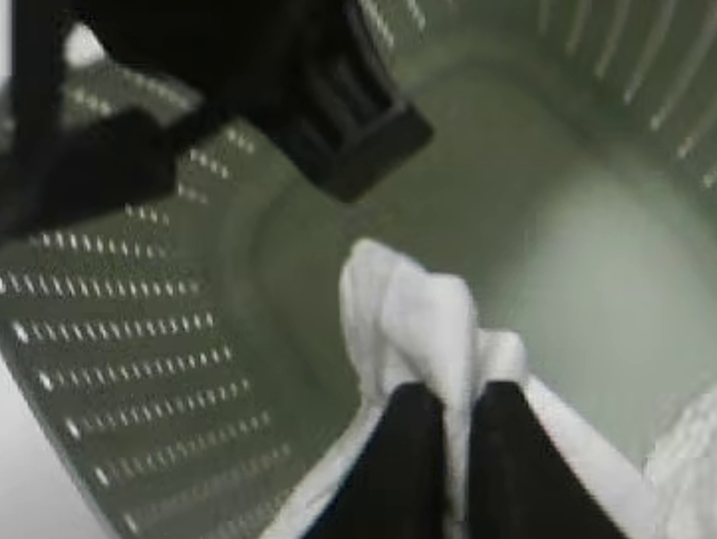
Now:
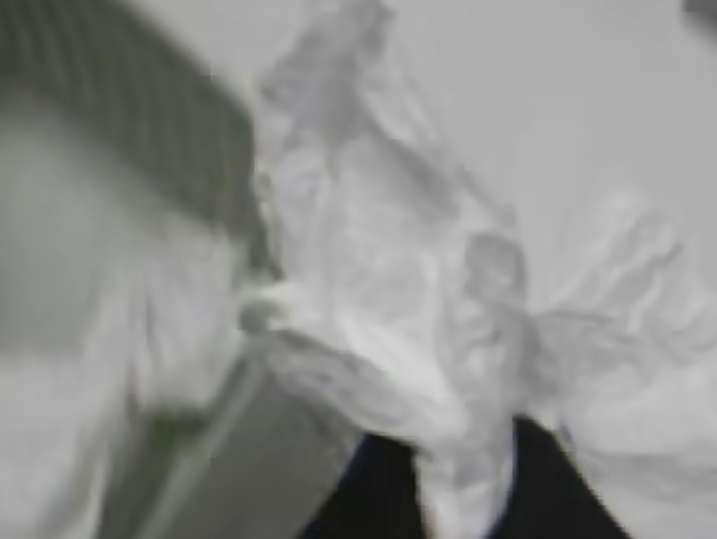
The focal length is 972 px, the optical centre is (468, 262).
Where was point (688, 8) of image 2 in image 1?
out of view
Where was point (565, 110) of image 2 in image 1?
out of view
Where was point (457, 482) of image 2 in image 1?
moved
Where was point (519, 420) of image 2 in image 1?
on the gripper
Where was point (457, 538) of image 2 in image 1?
moved
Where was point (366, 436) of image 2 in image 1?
on the gripper
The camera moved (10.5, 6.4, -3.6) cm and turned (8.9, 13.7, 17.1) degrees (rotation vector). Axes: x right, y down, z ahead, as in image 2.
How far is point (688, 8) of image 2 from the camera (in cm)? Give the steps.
Match in image 1: out of view, so can't triangulate
Depth by eye ≈ 38.6 cm
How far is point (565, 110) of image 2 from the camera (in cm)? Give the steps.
Match in image 1: out of view, so can't triangulate
Depth by eye ≈ 36.9 cm
